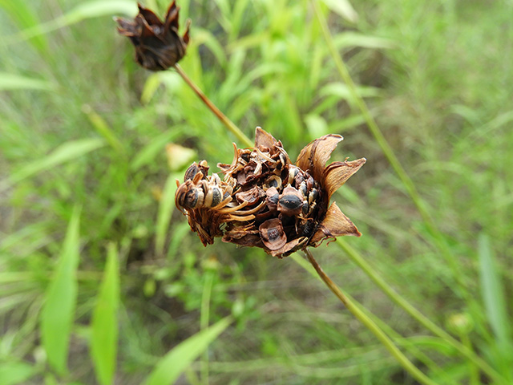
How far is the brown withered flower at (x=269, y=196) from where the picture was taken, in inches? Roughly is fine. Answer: 3 inches
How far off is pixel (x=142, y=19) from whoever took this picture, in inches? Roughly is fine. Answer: 4 inches
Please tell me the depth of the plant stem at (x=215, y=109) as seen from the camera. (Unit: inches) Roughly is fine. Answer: 3 inches
